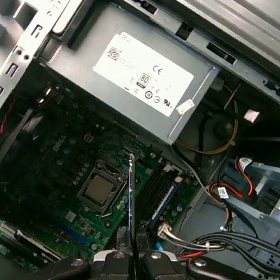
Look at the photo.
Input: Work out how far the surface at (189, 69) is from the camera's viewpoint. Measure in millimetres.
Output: 225 millimetres.
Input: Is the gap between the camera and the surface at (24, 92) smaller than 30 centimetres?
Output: Yep.
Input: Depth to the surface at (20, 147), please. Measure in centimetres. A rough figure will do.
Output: 24 centimetres.
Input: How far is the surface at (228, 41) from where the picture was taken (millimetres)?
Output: 211 millimetres.
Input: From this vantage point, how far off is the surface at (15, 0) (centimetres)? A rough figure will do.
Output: 35 centimetres.
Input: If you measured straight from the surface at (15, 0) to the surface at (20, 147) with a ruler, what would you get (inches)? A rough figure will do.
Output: 10 inches.
